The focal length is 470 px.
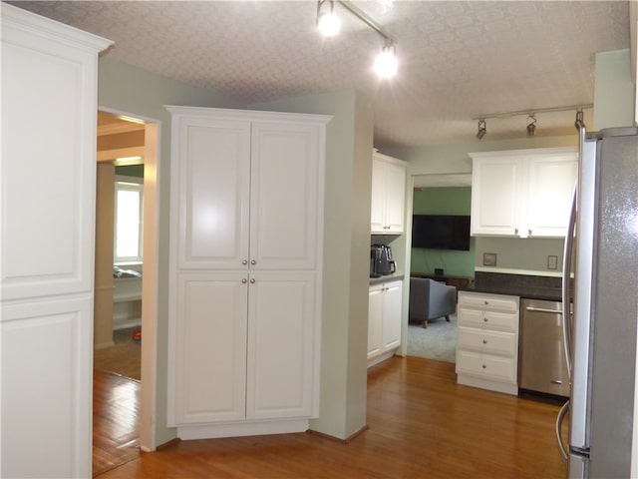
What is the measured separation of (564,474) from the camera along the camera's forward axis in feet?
9.34

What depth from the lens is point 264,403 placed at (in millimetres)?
3205

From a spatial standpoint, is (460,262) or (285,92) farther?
(460,262)

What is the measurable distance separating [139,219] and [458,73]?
5365mm

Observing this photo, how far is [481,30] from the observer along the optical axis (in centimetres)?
217

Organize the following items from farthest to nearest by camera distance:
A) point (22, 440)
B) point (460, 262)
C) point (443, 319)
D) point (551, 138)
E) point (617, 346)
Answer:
point (460, 262) > point (443, 319) > point (551, 138) > point (22, 440) > point (617, 346)

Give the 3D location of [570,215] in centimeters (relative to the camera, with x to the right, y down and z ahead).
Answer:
(88, -9, 165)

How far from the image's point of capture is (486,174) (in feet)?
14.9

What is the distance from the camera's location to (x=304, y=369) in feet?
10.7

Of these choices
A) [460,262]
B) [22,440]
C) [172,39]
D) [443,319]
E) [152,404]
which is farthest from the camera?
[460,262]

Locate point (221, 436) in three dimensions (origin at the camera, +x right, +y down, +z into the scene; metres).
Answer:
(-0.66, 1.34, 3.22)

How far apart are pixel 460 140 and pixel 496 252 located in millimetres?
1216

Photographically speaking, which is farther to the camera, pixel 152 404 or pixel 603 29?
pixel 152 404

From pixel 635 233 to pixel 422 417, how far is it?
8.66 feet

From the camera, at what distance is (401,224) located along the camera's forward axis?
537 centimetres

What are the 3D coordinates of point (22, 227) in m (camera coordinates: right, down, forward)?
(-1.11, -0.05, 1.77)

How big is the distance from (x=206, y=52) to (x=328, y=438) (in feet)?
8.40

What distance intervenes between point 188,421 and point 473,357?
8.63ft

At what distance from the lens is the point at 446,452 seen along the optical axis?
3.09m

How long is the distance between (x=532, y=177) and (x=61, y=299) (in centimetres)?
393

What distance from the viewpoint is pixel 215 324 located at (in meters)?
3.12

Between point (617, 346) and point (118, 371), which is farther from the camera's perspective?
point (118, 371)

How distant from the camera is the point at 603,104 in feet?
7.45
